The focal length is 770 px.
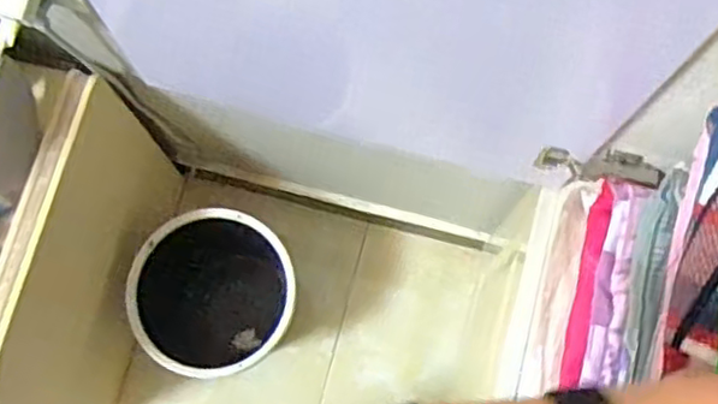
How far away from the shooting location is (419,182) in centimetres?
135.0

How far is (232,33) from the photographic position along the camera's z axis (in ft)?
3.654

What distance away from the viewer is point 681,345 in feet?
1.696

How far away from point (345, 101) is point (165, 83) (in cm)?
31.8

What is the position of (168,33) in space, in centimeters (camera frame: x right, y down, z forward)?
(-25.3, -22.5, 103.5)

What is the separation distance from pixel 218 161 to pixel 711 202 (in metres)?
0.830

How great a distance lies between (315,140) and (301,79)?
108 mm

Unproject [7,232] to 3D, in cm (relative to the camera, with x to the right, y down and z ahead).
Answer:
(-41.3, 3.6, 91.7)

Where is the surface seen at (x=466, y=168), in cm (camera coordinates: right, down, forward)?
(18.7, -5.8, 135.2)

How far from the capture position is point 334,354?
1400 mm

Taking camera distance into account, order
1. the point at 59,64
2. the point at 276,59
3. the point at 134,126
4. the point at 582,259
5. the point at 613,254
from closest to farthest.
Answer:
the point at 613,254, the point at 582,259, the point at 59,64, the point at 134,126, the point at 276,59

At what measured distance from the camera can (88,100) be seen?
3.078 feet

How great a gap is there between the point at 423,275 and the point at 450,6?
0.500m

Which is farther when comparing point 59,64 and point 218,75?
point 218,75

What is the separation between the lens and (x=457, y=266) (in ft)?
4.850

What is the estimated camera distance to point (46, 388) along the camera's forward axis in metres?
1.035

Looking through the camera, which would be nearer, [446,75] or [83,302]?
[83,302]

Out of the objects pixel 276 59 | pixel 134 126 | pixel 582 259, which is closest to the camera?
pixel 582 259

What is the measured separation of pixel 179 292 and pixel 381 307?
0.380 meters

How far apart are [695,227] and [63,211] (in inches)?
28.06

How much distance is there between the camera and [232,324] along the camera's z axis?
138.4 cm

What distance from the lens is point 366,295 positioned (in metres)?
1.415
